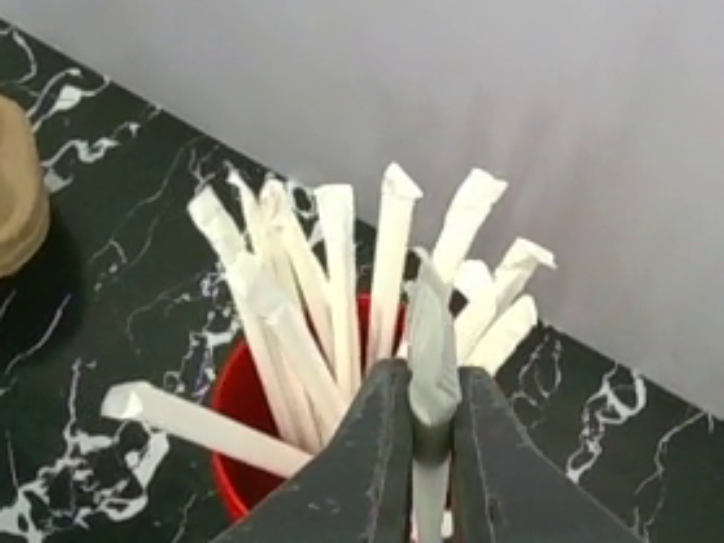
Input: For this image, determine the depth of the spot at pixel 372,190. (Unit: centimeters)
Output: Approximately 57.3 centimeters
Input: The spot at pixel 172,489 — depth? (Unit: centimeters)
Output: Approximately 52.7 centimeters
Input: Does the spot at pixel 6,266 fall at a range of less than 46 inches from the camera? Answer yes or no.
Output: Yes
